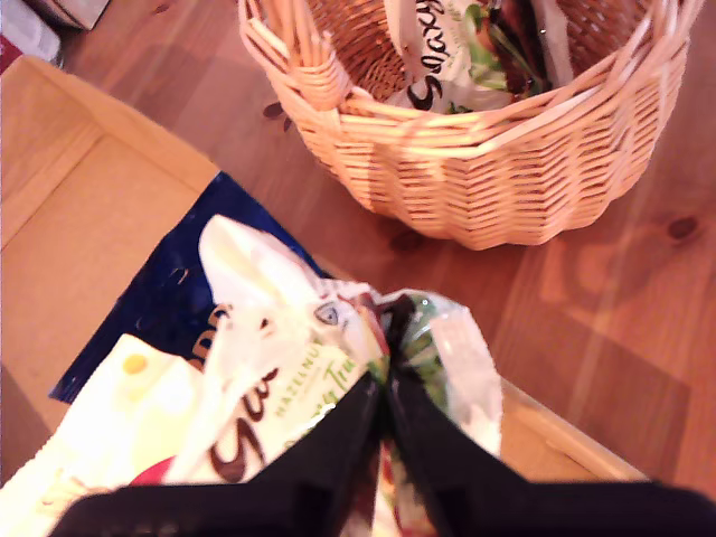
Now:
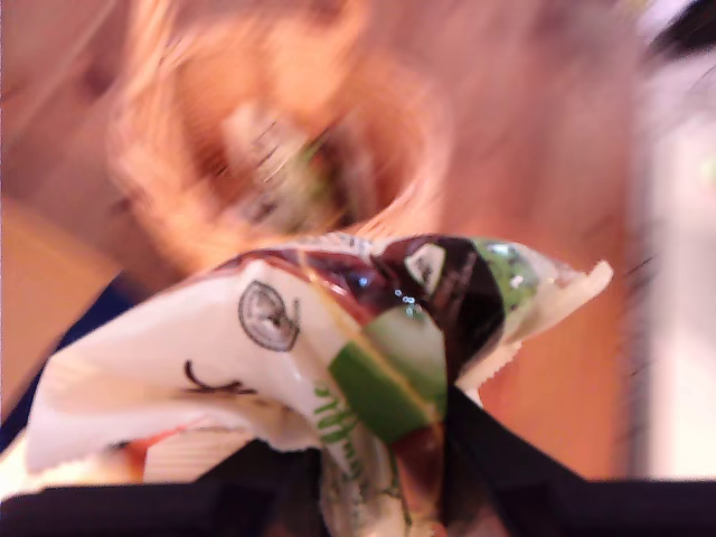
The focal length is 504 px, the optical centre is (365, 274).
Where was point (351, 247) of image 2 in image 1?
moved
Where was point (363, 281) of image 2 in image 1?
moved
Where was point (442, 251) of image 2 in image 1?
moved
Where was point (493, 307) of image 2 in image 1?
moved
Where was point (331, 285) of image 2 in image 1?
moved
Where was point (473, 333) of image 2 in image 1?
moved
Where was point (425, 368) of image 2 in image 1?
moved
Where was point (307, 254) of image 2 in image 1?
moved
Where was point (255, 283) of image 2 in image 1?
moved
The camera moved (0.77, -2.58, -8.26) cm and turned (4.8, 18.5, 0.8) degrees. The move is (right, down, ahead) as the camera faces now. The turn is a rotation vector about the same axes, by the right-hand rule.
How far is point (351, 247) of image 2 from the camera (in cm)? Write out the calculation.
Match in image 1: it moved, so can't triangulate
Depth ≈ 10.1 cm
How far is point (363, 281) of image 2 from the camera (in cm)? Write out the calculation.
Match in image 1: it moved, so can't triangulate
Depth ≈ 9.1 cm
